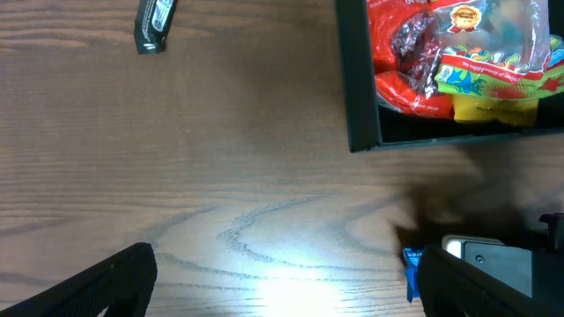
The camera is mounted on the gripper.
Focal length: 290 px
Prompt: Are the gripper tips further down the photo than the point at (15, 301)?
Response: no

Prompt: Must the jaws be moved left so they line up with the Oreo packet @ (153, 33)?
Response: yes

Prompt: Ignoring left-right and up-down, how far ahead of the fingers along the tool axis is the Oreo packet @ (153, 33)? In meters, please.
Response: 0.238 m

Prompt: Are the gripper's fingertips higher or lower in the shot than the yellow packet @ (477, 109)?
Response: lower

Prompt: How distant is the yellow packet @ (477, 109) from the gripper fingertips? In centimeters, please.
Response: 25.3 cm

